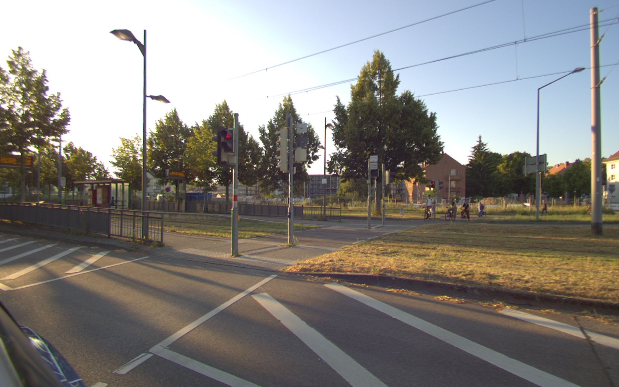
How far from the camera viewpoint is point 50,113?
50.0 feet

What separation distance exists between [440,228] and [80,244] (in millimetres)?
14443

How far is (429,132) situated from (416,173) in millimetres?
5744

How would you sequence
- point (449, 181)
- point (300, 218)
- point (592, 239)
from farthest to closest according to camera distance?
point (449, 181)
point (300, 218)
point (592, 239)

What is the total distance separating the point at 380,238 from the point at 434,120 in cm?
1971

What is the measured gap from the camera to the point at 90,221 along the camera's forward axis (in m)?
11.3

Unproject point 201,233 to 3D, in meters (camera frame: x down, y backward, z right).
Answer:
(1.65, -13.27, -4.26)

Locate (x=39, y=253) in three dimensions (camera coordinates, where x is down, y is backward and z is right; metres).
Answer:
(1.63, -8.75, -7.21)

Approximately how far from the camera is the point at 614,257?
24.3 ft

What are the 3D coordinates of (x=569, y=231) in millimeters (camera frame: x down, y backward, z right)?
(1558, -13297, 10949)

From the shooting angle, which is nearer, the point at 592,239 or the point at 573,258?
the point at 573,258

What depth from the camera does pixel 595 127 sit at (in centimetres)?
1238

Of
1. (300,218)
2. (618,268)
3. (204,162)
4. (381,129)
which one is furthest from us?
(381,129)

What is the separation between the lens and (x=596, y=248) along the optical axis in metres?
8.89

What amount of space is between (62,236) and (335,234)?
33.4ft

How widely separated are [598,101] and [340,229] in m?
11.4

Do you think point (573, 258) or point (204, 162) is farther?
point (204, 162)

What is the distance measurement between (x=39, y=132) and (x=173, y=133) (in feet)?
97.8

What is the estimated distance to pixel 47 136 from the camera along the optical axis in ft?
52.5

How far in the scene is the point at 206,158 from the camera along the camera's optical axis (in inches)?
977

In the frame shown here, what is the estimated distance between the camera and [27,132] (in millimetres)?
15263

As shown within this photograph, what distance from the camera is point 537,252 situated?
26.7 feet

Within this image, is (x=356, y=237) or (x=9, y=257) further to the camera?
(x=356, y=237)
